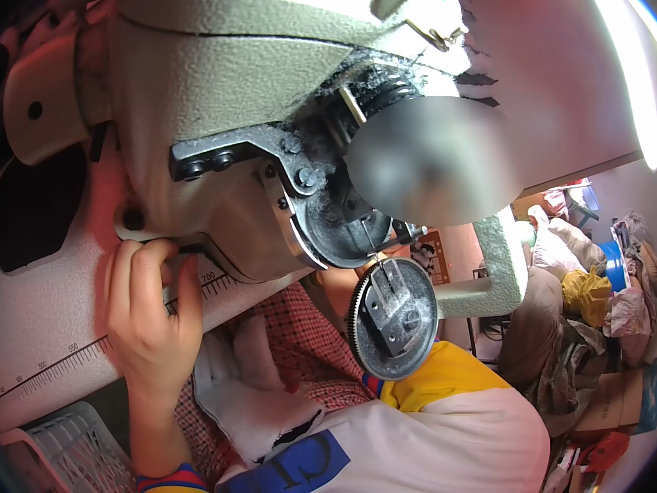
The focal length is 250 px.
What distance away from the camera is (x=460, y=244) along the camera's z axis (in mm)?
1741

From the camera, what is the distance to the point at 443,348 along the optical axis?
0.276 metres

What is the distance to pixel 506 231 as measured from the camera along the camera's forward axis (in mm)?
91

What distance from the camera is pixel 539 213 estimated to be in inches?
65.73

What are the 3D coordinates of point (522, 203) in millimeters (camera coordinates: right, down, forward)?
(1886, -410, 1894)

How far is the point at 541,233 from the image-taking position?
59.81 inches

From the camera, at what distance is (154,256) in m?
0.118

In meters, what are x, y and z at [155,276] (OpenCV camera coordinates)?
(-0.096, 0.017, 0.116)

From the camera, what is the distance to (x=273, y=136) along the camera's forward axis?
0.073 metres

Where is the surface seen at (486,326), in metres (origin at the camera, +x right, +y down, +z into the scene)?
(1.350, 0.691, 1.771)

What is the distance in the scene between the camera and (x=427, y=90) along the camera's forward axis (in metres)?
0.086

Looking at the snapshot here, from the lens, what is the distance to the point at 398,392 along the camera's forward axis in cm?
27.2

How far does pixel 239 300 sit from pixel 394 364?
0.500 ft
